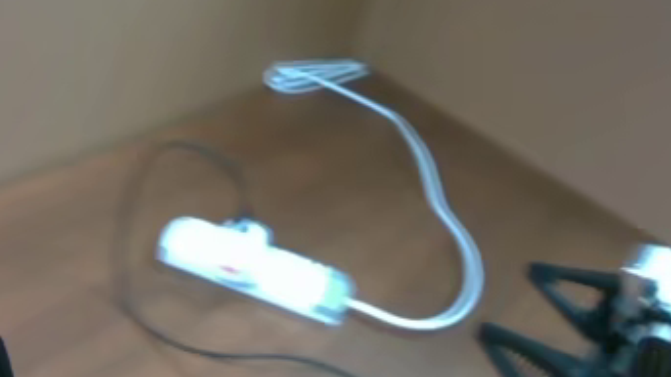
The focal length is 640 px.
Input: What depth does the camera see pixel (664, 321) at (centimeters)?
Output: 42.5 centimeters
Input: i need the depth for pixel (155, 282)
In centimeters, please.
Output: 67.1 centimeters
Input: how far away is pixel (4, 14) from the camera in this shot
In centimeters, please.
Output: 60.9 centimeters
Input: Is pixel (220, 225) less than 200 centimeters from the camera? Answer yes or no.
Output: Yes
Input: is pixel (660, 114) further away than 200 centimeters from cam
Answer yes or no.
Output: No
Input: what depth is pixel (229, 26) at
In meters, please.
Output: 0.878 meters
